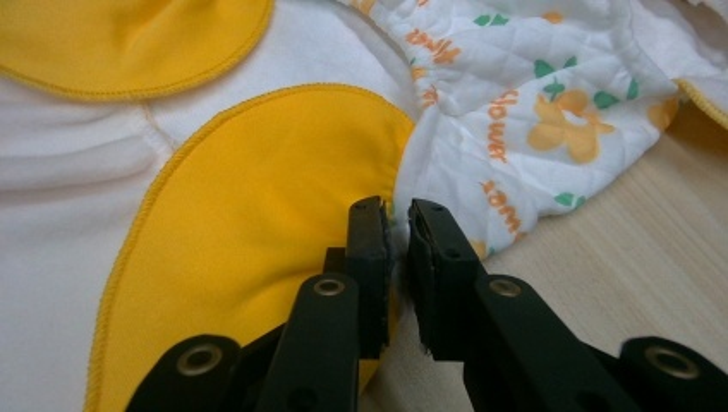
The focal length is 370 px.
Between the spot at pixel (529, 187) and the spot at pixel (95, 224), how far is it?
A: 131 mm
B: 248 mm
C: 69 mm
A
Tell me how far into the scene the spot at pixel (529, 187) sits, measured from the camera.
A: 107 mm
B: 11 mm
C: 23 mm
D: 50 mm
A
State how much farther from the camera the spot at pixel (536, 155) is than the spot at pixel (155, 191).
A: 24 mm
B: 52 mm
A
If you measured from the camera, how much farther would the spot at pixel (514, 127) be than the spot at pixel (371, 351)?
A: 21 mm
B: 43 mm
B
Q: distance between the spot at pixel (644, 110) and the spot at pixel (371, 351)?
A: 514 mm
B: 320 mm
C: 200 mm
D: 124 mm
D
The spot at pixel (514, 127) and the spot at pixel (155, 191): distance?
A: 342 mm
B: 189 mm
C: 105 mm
C
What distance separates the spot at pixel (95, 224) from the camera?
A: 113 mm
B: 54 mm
A
